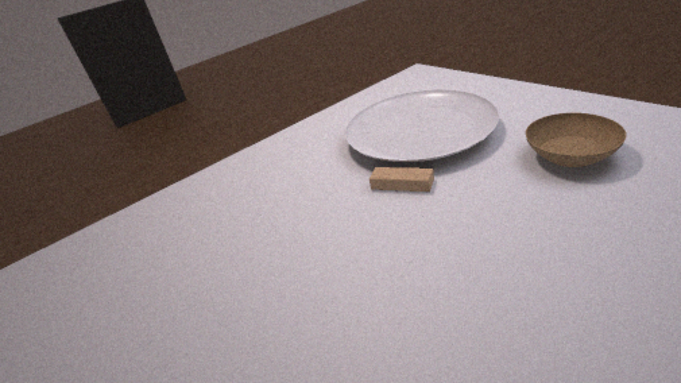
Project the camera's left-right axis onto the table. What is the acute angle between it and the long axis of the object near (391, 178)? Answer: 21°.
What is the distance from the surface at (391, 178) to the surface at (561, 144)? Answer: 21.0 cm.
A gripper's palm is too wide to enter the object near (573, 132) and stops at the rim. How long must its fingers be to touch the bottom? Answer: 2.4 cm.
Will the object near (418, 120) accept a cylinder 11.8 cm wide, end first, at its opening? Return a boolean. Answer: True
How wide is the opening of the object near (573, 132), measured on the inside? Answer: 10.0 cm.
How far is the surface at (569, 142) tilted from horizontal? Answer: 2°.
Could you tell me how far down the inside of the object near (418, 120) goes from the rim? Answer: 1.7 cm.
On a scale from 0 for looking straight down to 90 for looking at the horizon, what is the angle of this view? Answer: 56°.
